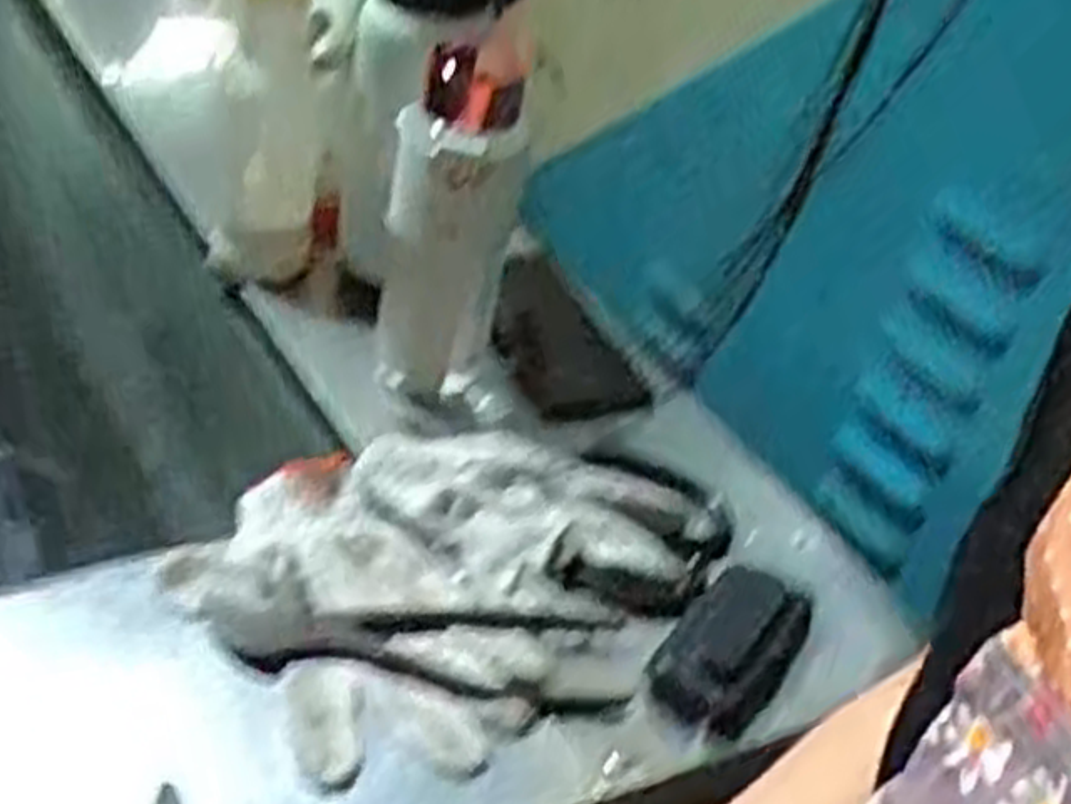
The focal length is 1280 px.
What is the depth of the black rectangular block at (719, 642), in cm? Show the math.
Opposite edges: (783, 581), (678, 725)
Physical size: about 8.5 cm
Apparent size = sqrt((783 - 678)^2 + (725 - 581)^2) = 178 px
Depth = focal length * physical size / apparent size = 1280 * 8.5 / 178 = 61.1 cm
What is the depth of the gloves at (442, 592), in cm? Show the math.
Opposite edges: (159, 579), (705, 579)
Physical size: about 26.9 cm
Apparent size = 705 - 159 = 546 px
Depth = focal length * physical size / apparent size = 1280 * 26.9 / 546 = 63.1 cm
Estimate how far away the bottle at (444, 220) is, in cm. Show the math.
Opposite edges: (473, 48), (431, 402)
Physical size: about 19.9 cm
Apparent size = sqrt((473 - 431)^2 + (402 - 48)^2) = 356 px
Depth = focal length * physical size / apparent size = 1280 * 19.9 / 356 = 71.6 cm
